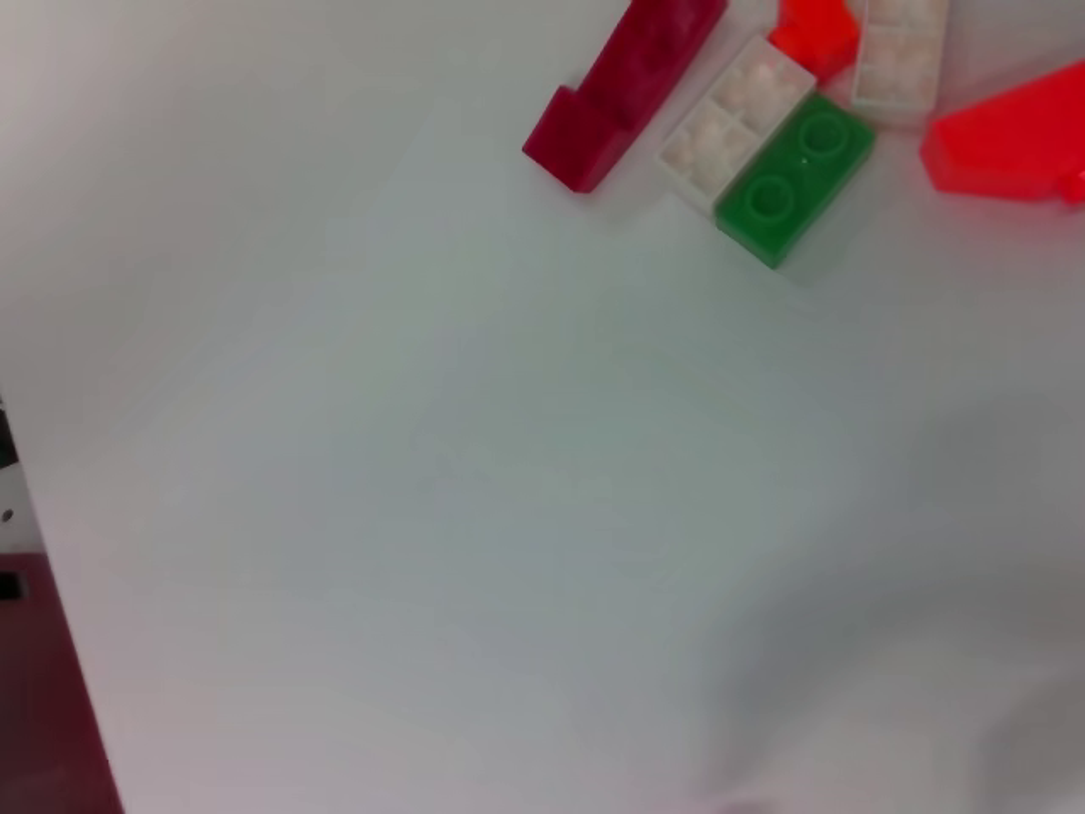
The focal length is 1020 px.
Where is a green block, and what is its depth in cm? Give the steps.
Position in the image: (789, 185)
Endpoints: (741, 241), (847, 113)
Size in the image = √((847 - 741)² + (241 - 113)²) = 166 px
Physical size ≈ 3.2 cm
Depth = focal length · physical size / size in the image = 1020 · 3.2 / 166 = 19.7 cm
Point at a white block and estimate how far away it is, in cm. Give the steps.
Position in the image: (763, 85)
Endpoints: (678, 188), (787, 56)
Size in the image = √((787 - 678)² + (188 - 56)²) = 171 px
Physical size ≈ 3.4 cm
Depth = focal length · physical size / size in the image = 1020 · 3.4 / 171 = 20.3 cm
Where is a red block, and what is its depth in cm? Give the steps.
Position in the image: (589, 126)
Endpoints: (598, 56), (660, 104)
Size in the image = √((660 - 598)² + (104 - 56)²) = 78 px
Physical size ≈ 1.6 cm
Depth = focal length · physical size / size in the image = 1020 · 1.6 / 78 = 20.9 cm
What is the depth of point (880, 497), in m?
0.20
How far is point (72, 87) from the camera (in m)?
0.25
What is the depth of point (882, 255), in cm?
21.0
